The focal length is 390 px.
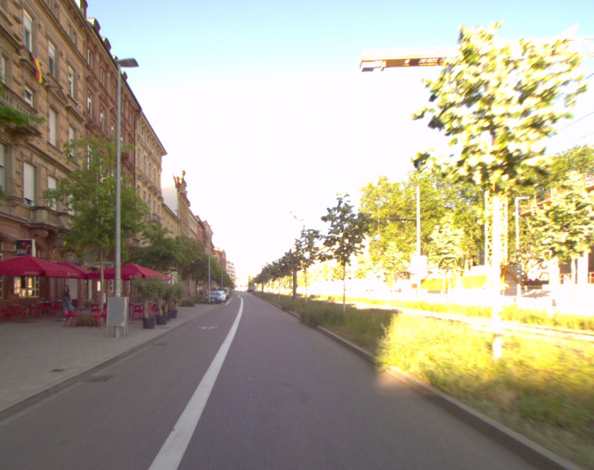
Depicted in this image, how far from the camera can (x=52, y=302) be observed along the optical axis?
62.6ft

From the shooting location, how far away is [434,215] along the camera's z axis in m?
75.5

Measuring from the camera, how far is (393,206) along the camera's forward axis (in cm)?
6729

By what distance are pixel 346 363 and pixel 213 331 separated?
835 centimetres

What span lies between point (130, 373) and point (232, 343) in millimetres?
4401

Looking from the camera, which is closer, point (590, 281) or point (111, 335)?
point (111, 335)

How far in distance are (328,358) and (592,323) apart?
11.2m

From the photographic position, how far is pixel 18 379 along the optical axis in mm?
6150

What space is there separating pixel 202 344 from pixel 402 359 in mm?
6951

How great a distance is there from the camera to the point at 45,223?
18154 mm

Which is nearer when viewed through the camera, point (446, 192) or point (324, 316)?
point (324, 316)

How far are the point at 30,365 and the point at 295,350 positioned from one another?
6278mm

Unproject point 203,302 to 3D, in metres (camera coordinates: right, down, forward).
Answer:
(-10.32, 7.23, 40.07)

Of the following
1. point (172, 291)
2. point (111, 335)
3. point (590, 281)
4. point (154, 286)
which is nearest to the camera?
point (111, 335)

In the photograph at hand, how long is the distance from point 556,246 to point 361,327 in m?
10.9

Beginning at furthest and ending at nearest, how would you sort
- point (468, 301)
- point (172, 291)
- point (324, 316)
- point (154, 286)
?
1. point (468, 301)
2. point (172, 291)
3. point (324, 316)
4. point (154, 286)

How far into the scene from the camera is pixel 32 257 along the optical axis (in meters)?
17.2

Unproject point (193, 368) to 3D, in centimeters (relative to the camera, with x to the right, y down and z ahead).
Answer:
(-232, 291, 794)

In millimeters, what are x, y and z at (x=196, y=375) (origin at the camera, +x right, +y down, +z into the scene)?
(-2052, 2794, 7229)

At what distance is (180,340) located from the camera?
12696mm

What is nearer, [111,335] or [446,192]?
[111,335]

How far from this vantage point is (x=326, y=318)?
15040 millimetres

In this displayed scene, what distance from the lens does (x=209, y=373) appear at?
747 cm
